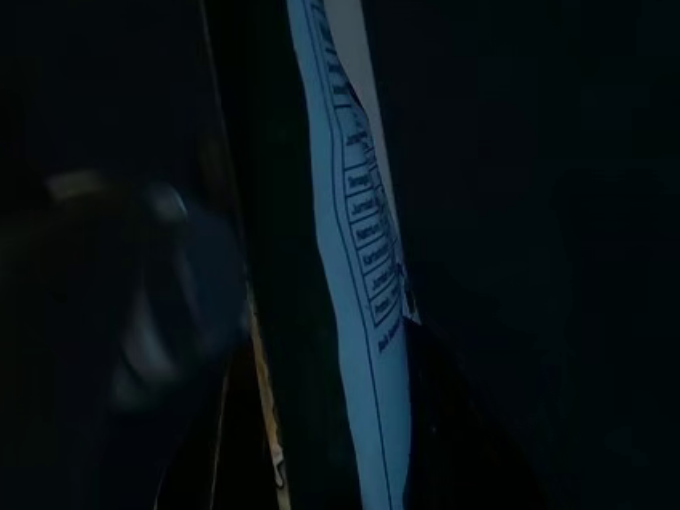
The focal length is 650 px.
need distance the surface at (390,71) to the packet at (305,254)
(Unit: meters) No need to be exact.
I'd say 0.55 meters.
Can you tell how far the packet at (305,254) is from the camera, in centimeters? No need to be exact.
Close to 6 centimeters.
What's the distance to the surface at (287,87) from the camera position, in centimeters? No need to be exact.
I'd say 7 centimeters.
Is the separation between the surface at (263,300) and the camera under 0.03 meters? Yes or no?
No
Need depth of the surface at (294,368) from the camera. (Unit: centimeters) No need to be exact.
About 6 centimeters from the camera.
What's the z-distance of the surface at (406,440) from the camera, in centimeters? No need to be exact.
7 centimeters.
